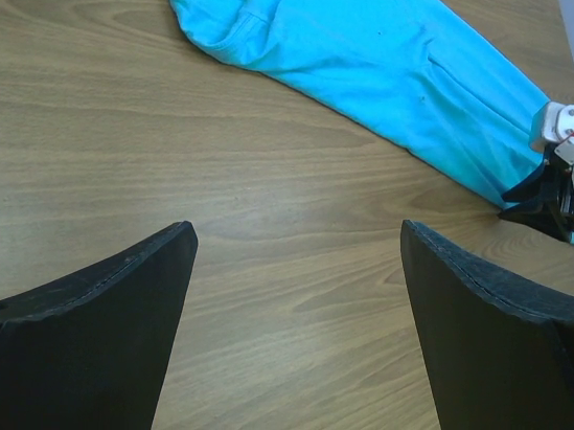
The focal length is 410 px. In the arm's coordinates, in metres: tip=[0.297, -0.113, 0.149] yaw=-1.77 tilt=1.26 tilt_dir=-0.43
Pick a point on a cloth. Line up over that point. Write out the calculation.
Cloth: at (308, 6)
Going straight down, the gripper lands at: (178, 264)
Offset right in the picture ≈ 0.085 m
Offset up in the picture ≈ 0.224 m
Picture right, in the arm's axes = (cos(yaw), sin(yaw)) = (cos(-1.77), sin(-1.77)) = (-0.198, -0.980)
Picture up, in the arm's axes = (-sin(yaw), cos(yaw)) = (0.980, -0.198)
Move = offset right · picture right + offset up · picture up = 0.085 · (-0.198, -0.980) + 0.224 · (0.980, -0.198) = (0.203, -0.128) m
Goal = tip + move = (0.297, -0.113) + (0.203, -0.128) = (0.500, -0.241) m
Distance to move = √(0.203² + (-0.128)²) = 0.240 m
Lined up before moving (within 0.02 m)? 0.240 ≥ 0.02, so no
